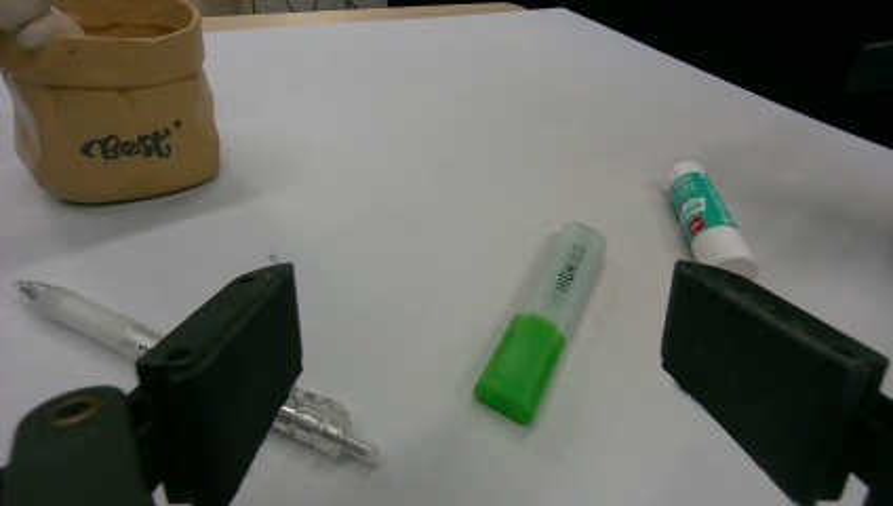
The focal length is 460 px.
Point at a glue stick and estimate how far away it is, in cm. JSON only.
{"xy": [721, 249], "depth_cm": 23.5}
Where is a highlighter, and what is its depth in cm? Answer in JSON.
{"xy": [512, 382], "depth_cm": 16.5}
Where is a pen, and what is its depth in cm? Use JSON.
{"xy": [310, 416], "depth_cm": 15.1}
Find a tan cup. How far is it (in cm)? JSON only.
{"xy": [110, 89], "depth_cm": 18.3}
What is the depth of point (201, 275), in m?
0.19
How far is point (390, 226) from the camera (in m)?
0.24
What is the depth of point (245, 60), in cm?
35.2
